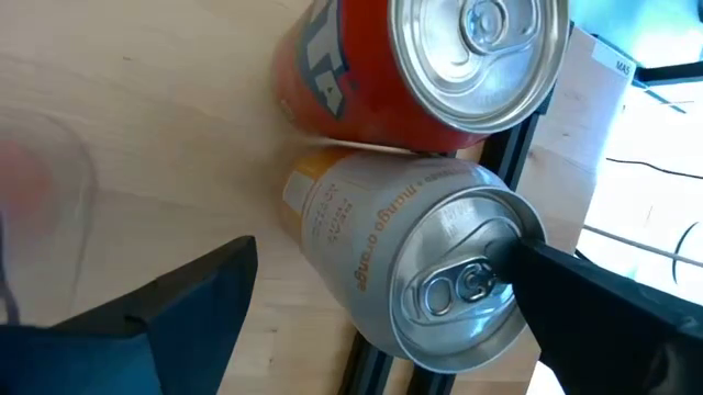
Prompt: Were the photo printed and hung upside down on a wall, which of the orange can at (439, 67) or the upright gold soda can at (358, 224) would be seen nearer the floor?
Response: the orange can

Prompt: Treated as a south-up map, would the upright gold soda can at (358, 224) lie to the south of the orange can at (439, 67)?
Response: no

